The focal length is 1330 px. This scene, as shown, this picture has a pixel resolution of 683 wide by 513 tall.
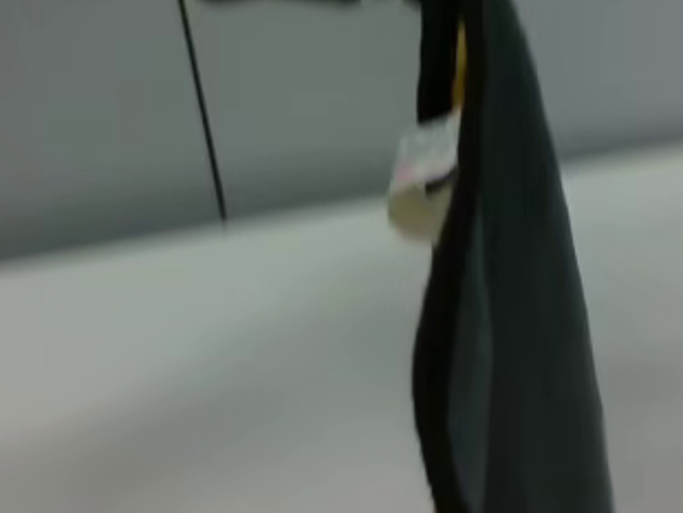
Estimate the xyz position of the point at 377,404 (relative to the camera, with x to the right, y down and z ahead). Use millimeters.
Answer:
(18, 73, 667)

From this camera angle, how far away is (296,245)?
79.6cm

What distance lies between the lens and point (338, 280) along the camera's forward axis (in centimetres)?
76.1

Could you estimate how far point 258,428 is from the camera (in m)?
0.658

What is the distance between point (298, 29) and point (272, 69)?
3.0 centimetres

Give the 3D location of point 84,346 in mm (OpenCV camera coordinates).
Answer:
(-139, 49, 726)

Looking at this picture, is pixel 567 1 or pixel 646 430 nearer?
pixel 646 430

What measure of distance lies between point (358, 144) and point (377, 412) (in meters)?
0.239

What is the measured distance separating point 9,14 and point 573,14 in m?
0.340

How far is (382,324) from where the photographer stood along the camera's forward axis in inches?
28.43

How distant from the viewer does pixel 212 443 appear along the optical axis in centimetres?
65.1

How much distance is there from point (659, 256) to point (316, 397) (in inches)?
8.70

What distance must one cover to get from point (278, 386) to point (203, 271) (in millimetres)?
121

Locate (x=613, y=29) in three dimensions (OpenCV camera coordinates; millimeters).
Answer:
(171, -143, 833)

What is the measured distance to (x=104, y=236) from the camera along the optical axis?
85.7 centimetres

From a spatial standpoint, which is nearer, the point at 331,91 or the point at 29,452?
the point at 29,452

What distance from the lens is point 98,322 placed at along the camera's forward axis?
74.5 cm

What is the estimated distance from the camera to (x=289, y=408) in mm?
669

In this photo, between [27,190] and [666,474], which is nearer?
[666,474]

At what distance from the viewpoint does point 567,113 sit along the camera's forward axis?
863 mm

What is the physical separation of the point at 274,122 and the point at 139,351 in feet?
0.607
